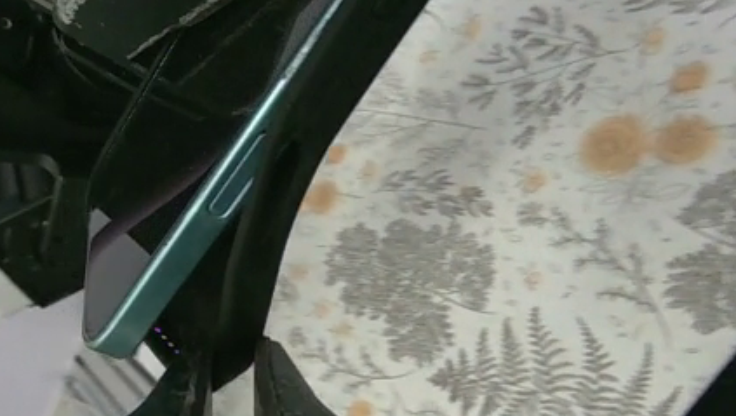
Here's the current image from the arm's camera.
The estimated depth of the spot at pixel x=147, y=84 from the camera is 0.176 metres.
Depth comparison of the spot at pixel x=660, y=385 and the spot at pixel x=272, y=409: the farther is the spot at pixel x=660, y=385.
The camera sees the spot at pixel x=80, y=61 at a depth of 0.183 metres.
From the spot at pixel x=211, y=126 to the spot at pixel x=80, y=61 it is 0.038 metres.
